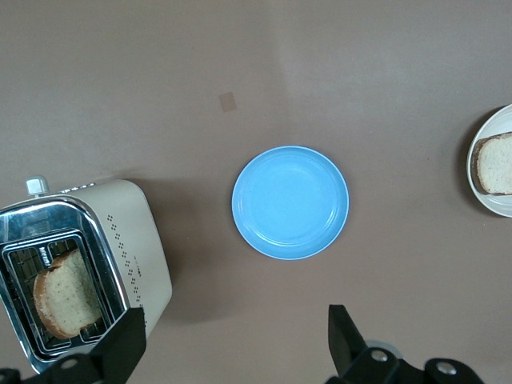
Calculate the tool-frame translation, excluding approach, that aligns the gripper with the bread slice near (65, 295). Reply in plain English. The in-plane displacement from the gripper axis to the bread slice near (65, 295) amounts to 0.223 metres to the left and 0.076 metres down.
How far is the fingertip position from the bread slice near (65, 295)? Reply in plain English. The gap is 0.309 metres.
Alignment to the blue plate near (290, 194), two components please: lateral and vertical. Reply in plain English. Needs 0.066 metres to the right and 0.031 metres up to point at the blue plate near (290, 194).
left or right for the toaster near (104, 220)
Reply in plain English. The toaster near (104, 220)? left.
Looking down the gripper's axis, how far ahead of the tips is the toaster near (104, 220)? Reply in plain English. Close to 0.231 metres.
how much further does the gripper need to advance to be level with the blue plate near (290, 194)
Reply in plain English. Estimated 0.382 metres.
